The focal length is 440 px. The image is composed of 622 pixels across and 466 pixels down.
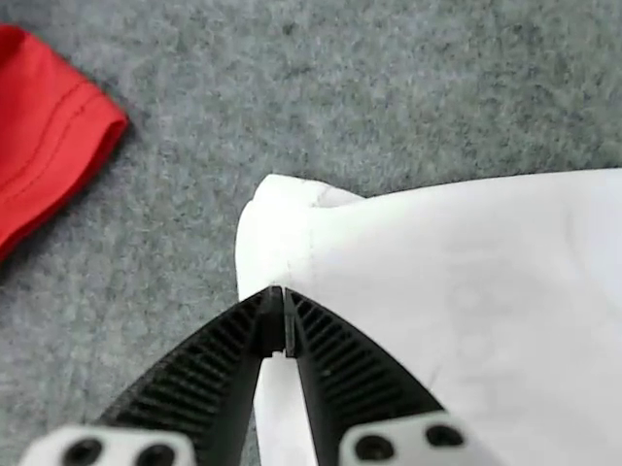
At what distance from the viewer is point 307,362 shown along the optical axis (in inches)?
3.84

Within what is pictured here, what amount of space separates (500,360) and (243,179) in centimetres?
9.6

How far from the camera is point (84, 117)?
0.130 meters

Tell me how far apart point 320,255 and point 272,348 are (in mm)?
32

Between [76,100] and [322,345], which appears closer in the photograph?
[322,345]

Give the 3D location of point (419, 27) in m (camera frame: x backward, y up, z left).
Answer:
(-0.141, 0.063, -0.038)

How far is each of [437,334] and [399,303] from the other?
0.048 ft

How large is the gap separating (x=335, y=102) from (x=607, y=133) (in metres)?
0.087

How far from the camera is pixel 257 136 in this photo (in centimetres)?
14.1

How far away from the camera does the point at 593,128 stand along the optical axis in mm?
140

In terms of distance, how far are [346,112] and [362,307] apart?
0.061 meters

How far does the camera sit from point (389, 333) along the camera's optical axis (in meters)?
0.134

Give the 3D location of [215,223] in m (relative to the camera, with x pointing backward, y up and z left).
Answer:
(-0.141, 0.001, 0.027)

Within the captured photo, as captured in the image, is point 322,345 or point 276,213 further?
point 276,213

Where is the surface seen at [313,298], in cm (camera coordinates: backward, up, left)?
(-13.4, -2.2, -0.4)

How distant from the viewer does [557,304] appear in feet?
0.432

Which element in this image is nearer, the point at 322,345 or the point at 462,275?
the point at 322,345

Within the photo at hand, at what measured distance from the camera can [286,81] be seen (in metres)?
0.140

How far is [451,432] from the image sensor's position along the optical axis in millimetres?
75

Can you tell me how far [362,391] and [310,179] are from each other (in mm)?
73

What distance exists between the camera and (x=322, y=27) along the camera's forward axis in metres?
0.141
